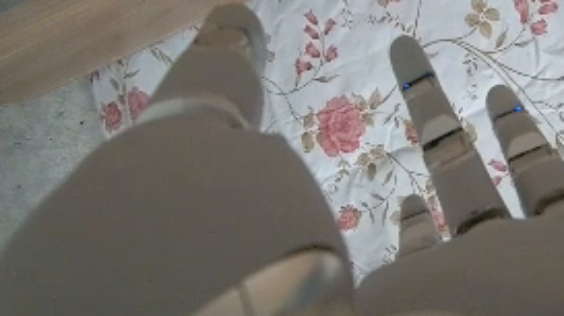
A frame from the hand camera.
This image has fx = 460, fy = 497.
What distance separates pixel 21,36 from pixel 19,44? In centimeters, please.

3.3 centimeters

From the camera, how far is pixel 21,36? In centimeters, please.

66.6 centimeters

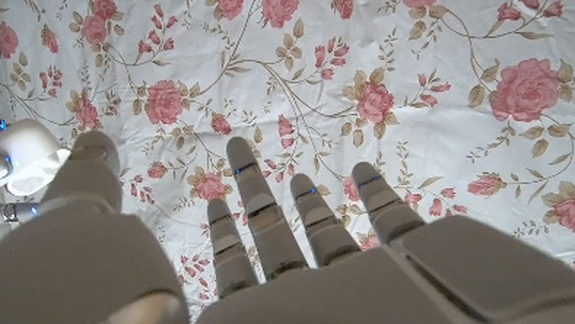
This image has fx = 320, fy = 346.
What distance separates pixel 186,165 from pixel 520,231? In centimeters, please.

57.6 centimeters

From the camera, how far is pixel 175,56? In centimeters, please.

61.1 centimeters

